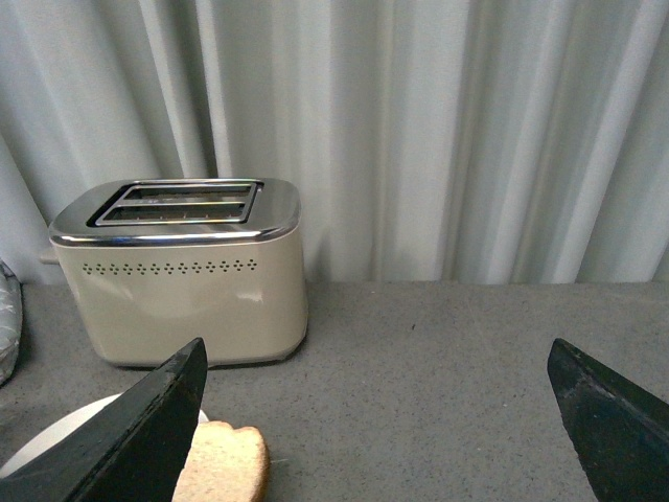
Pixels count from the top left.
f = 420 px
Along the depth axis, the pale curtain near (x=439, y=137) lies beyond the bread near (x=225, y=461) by 219 mm.
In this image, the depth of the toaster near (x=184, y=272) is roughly 409 mm.
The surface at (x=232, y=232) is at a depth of 393 mm.
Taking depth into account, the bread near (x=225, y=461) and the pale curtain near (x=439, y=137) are 435 mm apart.
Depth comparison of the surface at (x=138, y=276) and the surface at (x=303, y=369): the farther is the surface at (x=303, y=369).
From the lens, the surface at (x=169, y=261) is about 399 mm away.
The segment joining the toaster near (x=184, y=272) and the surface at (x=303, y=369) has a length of 177 mm.
